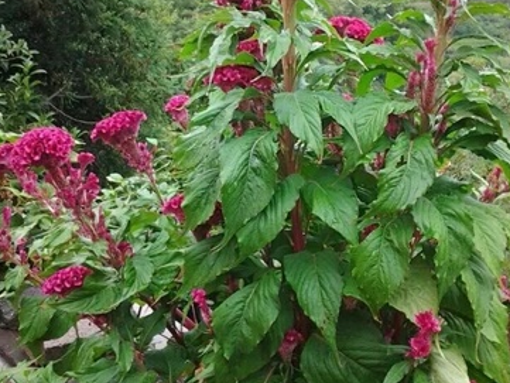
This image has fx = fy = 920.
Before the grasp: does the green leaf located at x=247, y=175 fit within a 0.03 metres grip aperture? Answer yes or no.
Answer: no
